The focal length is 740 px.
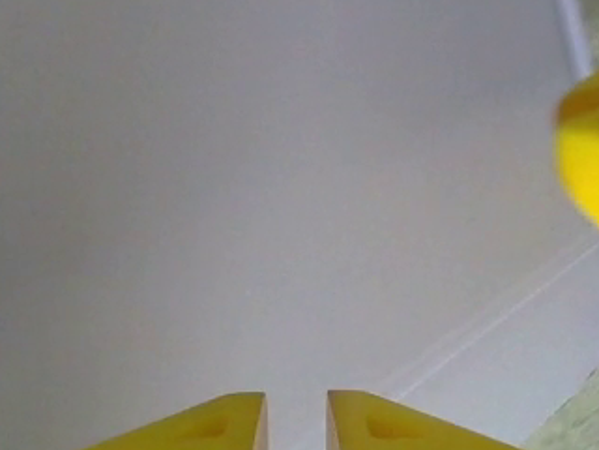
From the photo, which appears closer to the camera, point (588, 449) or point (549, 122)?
point (549, 122)

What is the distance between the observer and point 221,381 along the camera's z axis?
0.189m

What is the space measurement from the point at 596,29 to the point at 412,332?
0.140 m

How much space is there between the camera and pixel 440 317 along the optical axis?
0.768 feet

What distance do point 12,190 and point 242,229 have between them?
58 millimetres

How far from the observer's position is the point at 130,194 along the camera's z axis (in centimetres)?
17.1

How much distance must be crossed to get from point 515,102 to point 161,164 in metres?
0.132

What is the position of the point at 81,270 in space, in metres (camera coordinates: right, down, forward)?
(-0.049, 0.010, 0.165)

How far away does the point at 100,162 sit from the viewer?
166mm

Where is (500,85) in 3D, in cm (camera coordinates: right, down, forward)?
(6.7, -4.7, 24.4)

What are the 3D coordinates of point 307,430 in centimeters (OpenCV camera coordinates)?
(0.2, 5.5, 20.5)

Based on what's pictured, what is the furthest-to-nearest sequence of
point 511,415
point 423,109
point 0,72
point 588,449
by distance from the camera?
point 588,449, point 511,415, point 423,109, point 0,72

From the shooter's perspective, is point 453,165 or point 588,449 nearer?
point 453,165

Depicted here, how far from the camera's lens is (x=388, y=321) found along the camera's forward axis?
221 millimetres

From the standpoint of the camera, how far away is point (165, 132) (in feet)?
0.575

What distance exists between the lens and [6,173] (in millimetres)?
155

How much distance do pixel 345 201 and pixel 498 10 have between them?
9.0cm

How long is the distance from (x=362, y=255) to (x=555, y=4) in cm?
12.3

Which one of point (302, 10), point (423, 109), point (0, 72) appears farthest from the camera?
point (423, 109)

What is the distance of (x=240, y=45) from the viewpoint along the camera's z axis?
0.609 feet

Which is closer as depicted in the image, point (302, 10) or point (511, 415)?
point (302, 10)

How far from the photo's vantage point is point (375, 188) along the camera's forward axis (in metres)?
0.215

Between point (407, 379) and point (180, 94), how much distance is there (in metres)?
0.111
